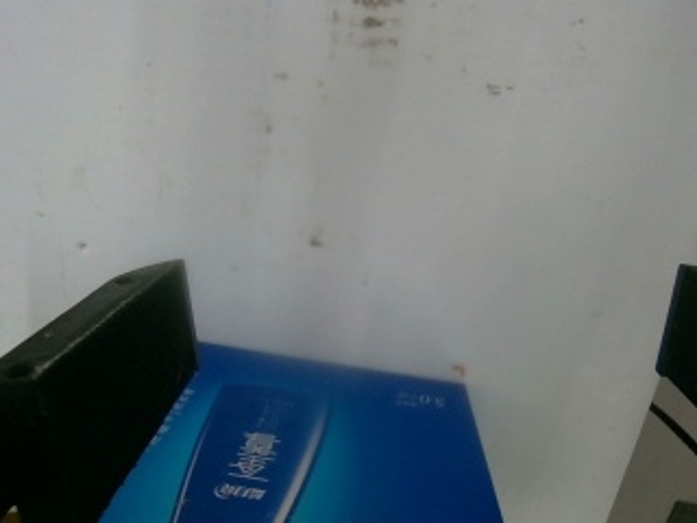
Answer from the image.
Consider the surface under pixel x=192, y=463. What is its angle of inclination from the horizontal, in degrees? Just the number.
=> 90
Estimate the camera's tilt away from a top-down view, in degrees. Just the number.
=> 18
